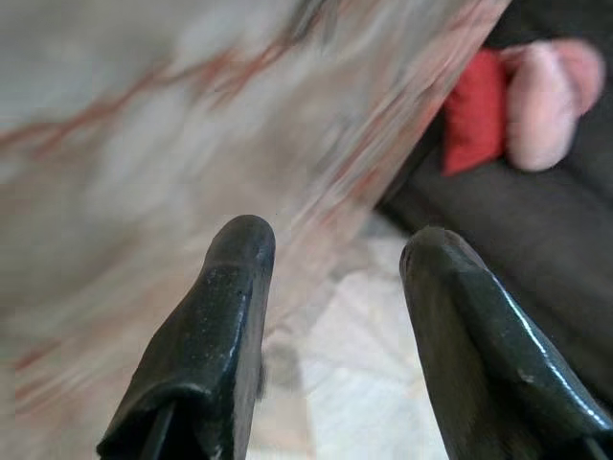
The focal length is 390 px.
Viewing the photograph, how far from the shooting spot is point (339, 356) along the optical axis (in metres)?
1.025

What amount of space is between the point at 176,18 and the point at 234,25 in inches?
0.87

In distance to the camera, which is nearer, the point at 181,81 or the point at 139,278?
the point at 181,81

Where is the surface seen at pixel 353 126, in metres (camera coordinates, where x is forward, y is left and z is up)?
(0.273, -0.031, 0.073)

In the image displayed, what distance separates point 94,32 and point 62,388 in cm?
16.0

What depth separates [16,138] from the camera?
0.081m

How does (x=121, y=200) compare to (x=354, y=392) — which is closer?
(x=121, y=200)

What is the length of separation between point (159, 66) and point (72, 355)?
0.126 m

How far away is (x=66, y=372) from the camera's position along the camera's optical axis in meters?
0.166

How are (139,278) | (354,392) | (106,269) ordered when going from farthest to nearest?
(354,392) → (139,278) → (106,269)

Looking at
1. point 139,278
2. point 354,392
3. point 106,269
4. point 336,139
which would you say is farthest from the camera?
point 354,392

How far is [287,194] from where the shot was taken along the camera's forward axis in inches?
10.05

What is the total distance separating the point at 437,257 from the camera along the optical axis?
87 mm

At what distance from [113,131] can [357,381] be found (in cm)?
100.5

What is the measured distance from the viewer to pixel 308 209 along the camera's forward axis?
328 millimetres

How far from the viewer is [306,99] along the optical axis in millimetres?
182

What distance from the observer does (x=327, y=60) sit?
17.3 centimetres

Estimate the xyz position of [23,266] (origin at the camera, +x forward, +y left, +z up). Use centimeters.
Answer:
(10.5, 7.8, -1.0)

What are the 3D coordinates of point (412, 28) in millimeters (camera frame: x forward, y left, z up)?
(239, -63, 124)

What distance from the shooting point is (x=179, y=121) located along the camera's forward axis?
118mm

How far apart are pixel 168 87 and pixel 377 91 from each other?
19.1 centimetres

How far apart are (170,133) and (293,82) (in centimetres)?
6.4

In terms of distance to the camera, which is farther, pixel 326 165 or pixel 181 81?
pixel 326 165
